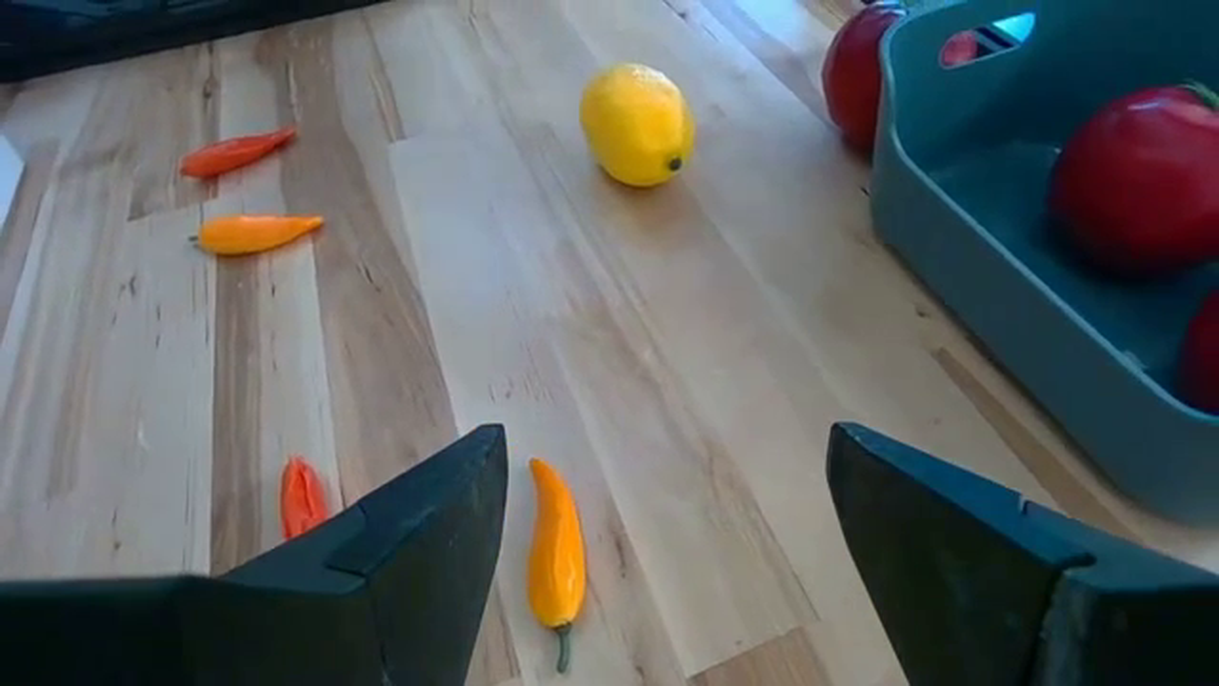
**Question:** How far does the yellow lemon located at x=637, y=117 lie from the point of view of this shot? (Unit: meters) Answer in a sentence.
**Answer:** Seen from the camera, the yellow lemon located at x=637, y=117 lies at a depth of 0.275 m.

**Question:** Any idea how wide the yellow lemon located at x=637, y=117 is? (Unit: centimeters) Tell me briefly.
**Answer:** The yellow lemon located at x=637, y=117 measures 4.8 cm across.

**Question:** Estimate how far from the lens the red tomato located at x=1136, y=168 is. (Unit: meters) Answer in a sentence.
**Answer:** The z-distance from the camera to the red tomato located at x=1136, y=168 is 0.218 m.

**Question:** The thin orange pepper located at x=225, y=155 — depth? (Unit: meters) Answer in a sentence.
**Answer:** The camera is separated from the thin orange pepper located at x=225, y=155 by 0.322 m.

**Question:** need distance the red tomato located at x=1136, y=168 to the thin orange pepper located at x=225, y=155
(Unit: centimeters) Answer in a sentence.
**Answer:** From the red tomato located at x=1136, y=168 to the thin orange pepper located at x=225, y=155 it is 40.7 cm.

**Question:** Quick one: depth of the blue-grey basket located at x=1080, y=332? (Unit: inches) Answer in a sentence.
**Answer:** Along the camera's viewing axis, the blue-grey basket located at x=1080, y=332 is 7.2 in out.

